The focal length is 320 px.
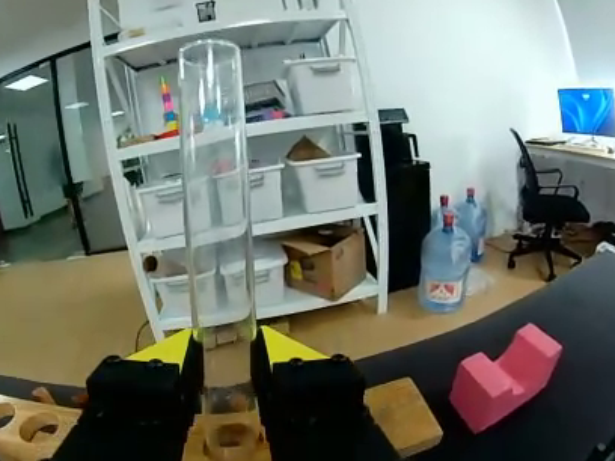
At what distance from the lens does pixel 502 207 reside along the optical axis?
2.216 m

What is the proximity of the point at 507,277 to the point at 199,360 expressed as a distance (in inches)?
81.99

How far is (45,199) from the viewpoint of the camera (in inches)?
101.71

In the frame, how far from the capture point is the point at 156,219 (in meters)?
1.223

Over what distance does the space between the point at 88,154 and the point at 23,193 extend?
100.8cm

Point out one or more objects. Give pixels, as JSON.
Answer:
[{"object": "pink notched block", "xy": [502, 378]}, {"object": "clear test tube", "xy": [214, 181]}]

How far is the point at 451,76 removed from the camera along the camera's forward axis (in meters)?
1.824

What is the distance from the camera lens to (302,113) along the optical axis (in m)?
1.263

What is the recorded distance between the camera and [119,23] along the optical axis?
4.173ft

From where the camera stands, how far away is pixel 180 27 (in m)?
1.072

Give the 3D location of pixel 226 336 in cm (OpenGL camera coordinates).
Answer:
(-2.5, -3.5, -9.7)

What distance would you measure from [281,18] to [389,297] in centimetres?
150.7

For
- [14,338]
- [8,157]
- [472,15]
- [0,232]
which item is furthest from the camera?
[0,232]

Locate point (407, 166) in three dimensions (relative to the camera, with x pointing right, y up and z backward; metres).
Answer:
(0.532, 0.321, -1.585)

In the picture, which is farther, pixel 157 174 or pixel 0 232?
pixel 0 232

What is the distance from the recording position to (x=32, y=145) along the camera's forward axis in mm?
2376

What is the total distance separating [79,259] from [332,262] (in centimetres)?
276.4

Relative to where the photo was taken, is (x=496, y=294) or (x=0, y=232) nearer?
(x=496, y=294)
